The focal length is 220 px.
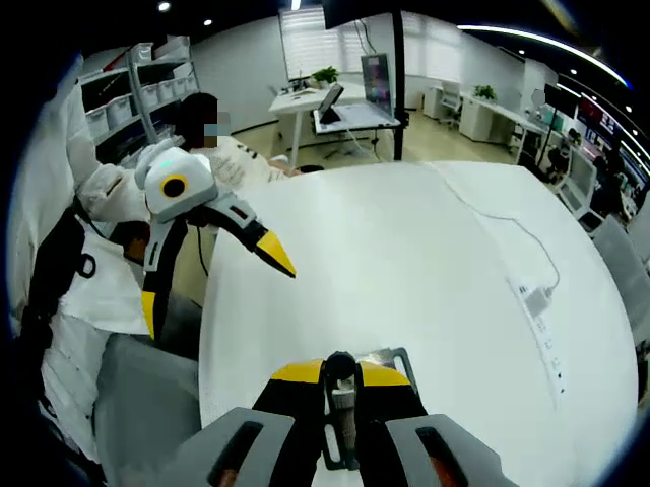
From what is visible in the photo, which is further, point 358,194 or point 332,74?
point 332,74

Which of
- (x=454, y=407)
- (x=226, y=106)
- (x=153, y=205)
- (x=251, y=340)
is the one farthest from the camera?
(x=226, y=106)

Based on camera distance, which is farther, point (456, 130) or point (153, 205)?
point (456, 130)

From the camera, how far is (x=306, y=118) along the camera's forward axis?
7.403 ft

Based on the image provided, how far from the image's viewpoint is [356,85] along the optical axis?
2134 millimetres

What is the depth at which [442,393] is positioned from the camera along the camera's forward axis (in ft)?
0.737

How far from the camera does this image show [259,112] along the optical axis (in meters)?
3.167

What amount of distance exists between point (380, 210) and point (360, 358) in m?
0.321

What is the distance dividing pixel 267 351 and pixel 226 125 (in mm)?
4279

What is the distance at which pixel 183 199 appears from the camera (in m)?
0.169

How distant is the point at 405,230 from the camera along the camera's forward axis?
41.1cm

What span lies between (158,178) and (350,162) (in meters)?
2.241

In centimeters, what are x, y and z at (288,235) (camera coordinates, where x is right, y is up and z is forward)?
(-9.2, 4.6, 42.1)

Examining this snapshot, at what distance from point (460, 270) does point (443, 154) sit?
2.618 meters

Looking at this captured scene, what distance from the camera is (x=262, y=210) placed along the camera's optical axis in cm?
48.4

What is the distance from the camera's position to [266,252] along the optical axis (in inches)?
7.39

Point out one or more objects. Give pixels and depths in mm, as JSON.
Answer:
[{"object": "small dark rubber stopper", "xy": [337, 363], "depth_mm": 118}]

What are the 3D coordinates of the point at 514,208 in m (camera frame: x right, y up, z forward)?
(0.511, 0.145, 0.448)
